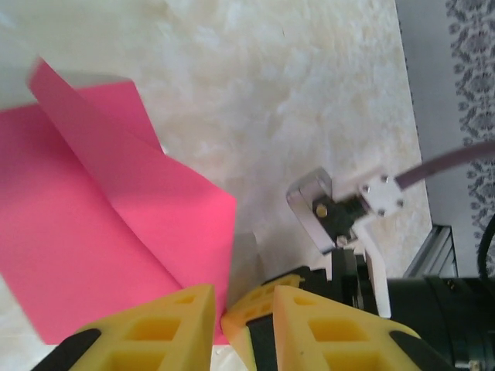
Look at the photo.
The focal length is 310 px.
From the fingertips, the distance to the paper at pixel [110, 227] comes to 9.9 centimetres.
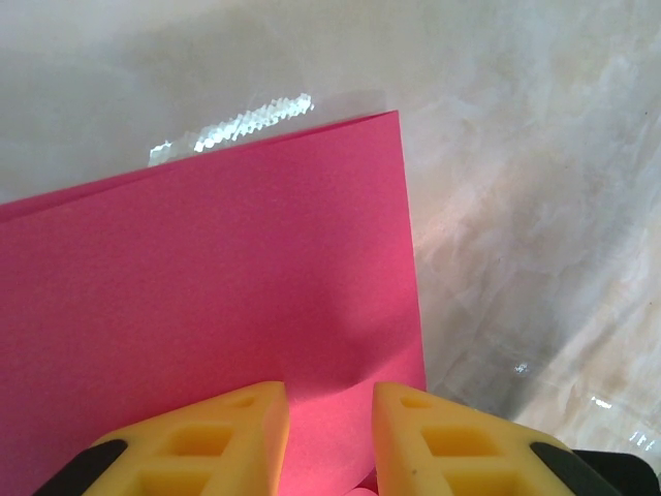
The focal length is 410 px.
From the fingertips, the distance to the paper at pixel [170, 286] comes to 4.5 centimetres.
